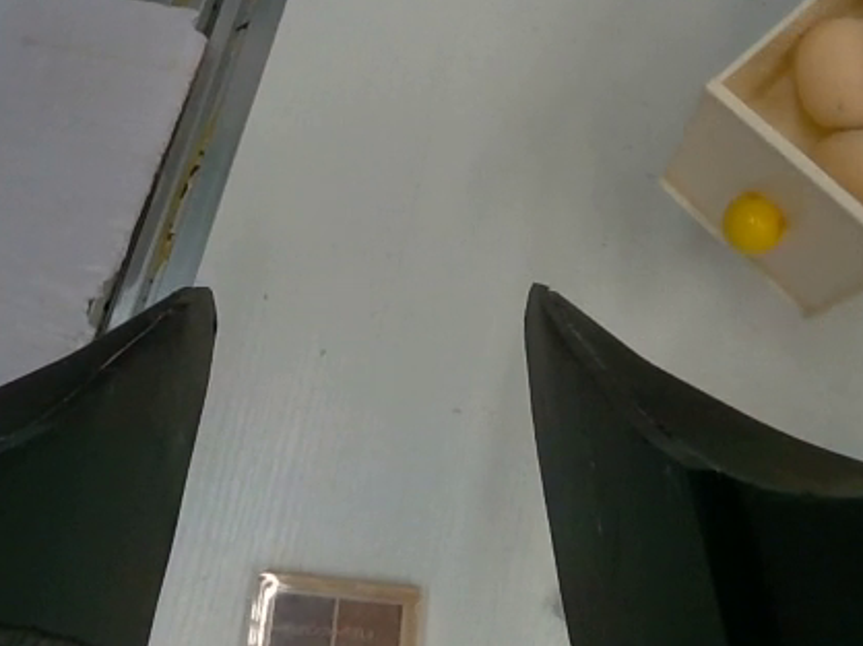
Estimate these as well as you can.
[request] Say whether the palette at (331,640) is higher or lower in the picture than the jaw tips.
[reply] lower
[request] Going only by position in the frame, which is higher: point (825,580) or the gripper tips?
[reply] the gripper tips
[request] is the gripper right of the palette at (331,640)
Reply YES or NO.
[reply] YES
